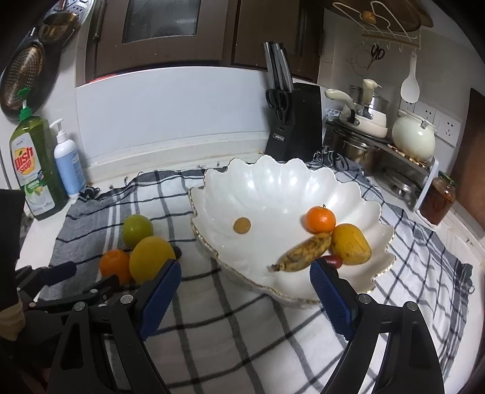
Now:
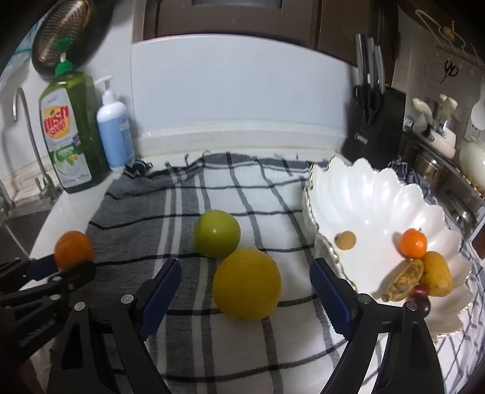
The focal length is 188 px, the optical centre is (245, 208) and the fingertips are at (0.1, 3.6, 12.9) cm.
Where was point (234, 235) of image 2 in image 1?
[147, 232]
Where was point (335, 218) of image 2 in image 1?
[237, 210]
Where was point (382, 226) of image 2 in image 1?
[291, 210]
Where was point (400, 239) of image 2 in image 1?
[306, 217]
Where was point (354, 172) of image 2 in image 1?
[256, 168]
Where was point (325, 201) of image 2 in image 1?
[225, 197]
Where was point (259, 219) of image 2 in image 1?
[174, 219]
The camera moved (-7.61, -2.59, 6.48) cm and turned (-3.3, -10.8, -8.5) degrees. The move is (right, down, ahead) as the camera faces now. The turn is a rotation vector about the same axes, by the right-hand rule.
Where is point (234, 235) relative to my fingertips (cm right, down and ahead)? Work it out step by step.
Match in image 1: (147, 232)
Lens distortion: too large to triangulate
Depth by eye ≈ 17.4 cm
Right of the camera = (x - centre x) · depth / focal length = (234 - 245) · 17.4 / 188 = -1.0 cm
Down from the camera = (y - centre y) · depth / focal length = (235 - 208) · 17.4 / 188 = 2.5 cm
From the fingertips = (right, down, depth) - fingertips = (-1.0, 2.5, 17.4) - (0.1, 3.6, 12.9) = (-1.1, -1.1, 4.5) cm
Between the fingers? no
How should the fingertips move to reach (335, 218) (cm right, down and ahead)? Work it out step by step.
Match in image 1: (237, 210)
Lens distortion: too large to triangulate
Depth by eye ≈ 23.1 cm
Right of the camera ≈ 12.1 cm
Down from the camera ≈ 1.4 cm
From the fingertips = (right, down, depth) - fingertips = (12.1, 1.4, 23.1) - (0.1, 3.6, 12.9) = (12.0, -2.2, 10.2) cm
Between the fingers? no
